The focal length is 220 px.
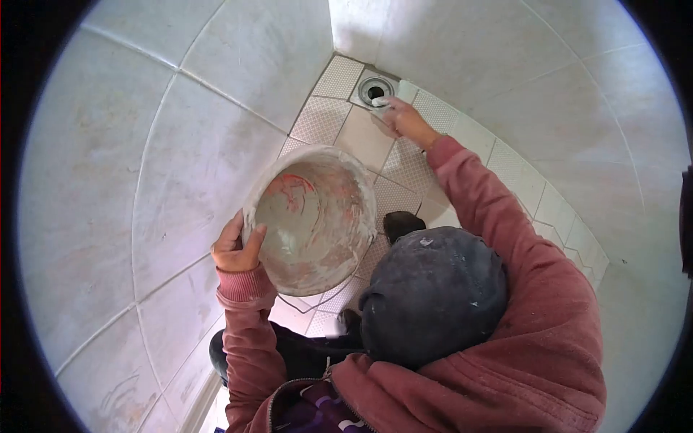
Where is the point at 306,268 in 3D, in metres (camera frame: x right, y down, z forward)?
(-0.101, 0.091, 0.422)

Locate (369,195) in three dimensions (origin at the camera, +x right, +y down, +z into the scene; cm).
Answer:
(2.1, -4.7, 40.3)

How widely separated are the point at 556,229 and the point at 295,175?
0.843m

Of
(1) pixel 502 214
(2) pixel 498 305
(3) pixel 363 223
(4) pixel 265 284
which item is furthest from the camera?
(3) pixel 363 223

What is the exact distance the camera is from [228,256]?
245 millimetres

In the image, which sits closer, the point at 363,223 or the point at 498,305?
the point at 498,305

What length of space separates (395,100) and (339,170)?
0.174m

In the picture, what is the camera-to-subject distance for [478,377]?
89mm

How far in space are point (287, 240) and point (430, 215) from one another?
34.3 centimetres

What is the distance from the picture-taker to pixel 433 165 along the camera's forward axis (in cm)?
35.3

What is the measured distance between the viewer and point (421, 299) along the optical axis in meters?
0.135

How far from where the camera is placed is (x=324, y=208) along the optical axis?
512 mm

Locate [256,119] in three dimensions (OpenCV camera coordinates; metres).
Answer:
(-0.162, -0.164, 0.303)

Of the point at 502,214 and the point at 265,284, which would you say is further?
the point at 265,284

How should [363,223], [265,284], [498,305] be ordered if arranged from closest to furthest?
[498,305] < [265,284] < [363,223]

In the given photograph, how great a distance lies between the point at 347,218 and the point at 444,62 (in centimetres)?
37.6

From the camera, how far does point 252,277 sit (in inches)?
10.08

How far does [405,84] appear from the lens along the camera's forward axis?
466 millimetres

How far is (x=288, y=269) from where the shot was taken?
1.302ft

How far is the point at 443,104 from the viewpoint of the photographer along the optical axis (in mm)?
475

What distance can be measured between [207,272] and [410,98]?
59.4 cm

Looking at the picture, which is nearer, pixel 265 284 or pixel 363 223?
pixel 265 284

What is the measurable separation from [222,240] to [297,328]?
42.0 cm
